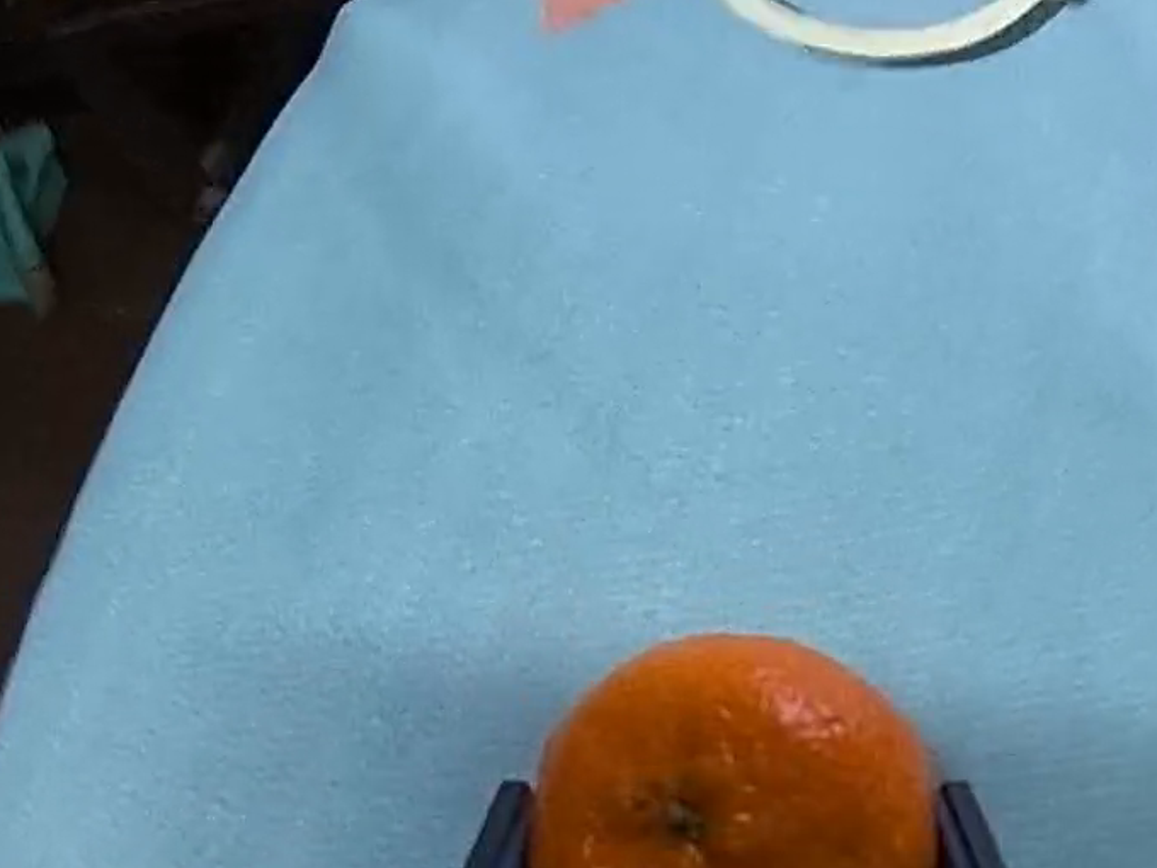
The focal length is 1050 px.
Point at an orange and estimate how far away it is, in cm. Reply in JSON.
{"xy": [734, 814], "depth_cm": 9.6}
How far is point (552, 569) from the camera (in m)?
0.14
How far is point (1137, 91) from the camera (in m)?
0.17
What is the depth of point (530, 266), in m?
0.16
